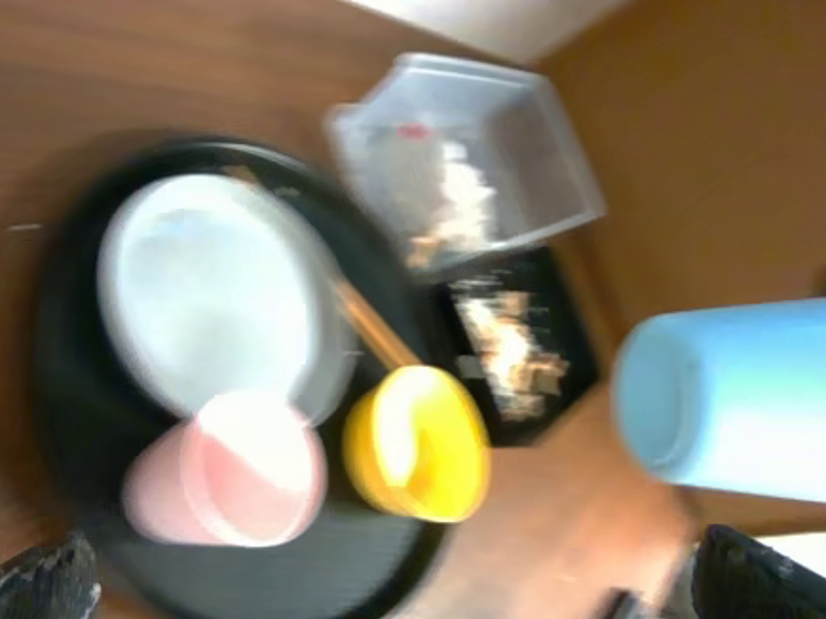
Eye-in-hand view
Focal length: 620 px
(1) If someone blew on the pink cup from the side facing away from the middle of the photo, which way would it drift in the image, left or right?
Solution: right
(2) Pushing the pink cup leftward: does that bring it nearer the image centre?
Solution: no
